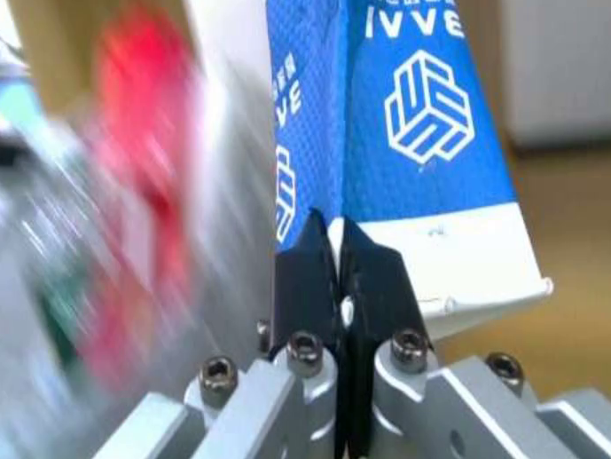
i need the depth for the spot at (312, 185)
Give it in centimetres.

15.8 centimetres.

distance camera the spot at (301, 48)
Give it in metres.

0.173 metres.

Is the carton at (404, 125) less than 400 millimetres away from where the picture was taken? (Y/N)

Y.

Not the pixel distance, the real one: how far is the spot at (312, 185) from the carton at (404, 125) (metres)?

0.037 metres.

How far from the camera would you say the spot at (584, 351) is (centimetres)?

43.2 centimetres.

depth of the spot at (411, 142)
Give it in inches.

6.2 inches.

